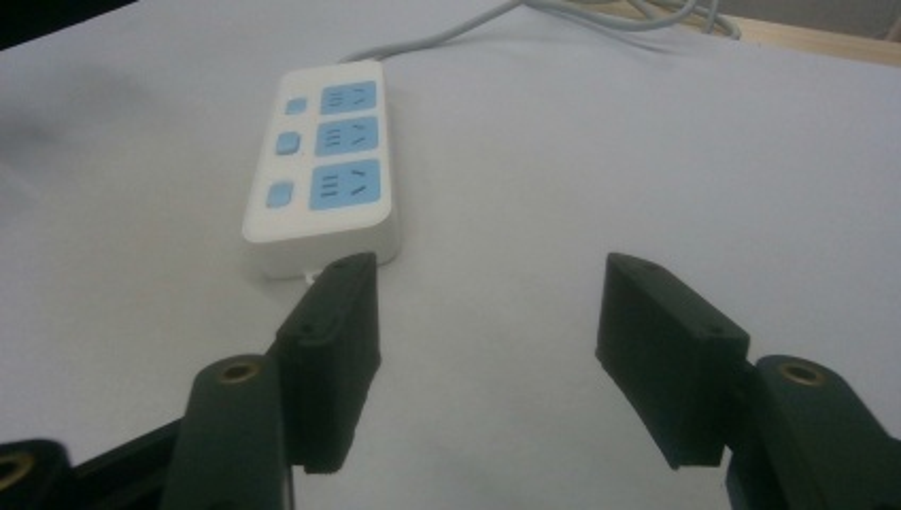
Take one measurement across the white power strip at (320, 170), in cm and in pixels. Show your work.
Actual size ≈ 7.0 cm
Endpoints: (256, 177), (389, 164)
Size in pixels = √((389 - 256)² + (177 - 164)²) = 134 px
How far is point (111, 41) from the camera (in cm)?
44.1
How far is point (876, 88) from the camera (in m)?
0.307
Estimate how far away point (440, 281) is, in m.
0.224
